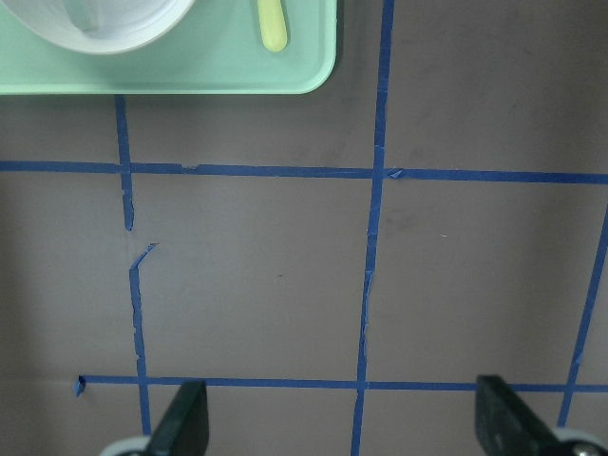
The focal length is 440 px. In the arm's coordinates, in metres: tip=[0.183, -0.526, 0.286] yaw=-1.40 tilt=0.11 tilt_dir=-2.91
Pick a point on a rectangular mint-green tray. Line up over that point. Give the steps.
Rectangular mint-green tray: pixel (214, 52)
Spot straight below the gripper: (317, 226)
Offset right in the image ~ -0.090 m
Offset up in the image ~ 0.163 m
Image right, in the arm's axes = (cos(yaw), sin(yaw)) = (cos(-1.40), sin(-1.40)) = (0.170, -0.985)
Image up, in the arm's axes = (-sin(yaw), cos(yaw)) = (0.985, 0.170)
Move = offset right * image right + offset up * image up = -0.090 * (0.170, -0.985) + 0.163 * (0.985, 0.170) = (0.145, 0.116) m
Target = tip + move = (0.183, -0.526) + (0.145, 0.116) = (0.328, -0.410) m
Distance to move = sqrt(0.145**2 + 0.116**2) = 0.186 m
Lined up before moving (within 0.02 m)? 0.186 >= 0.02, so no
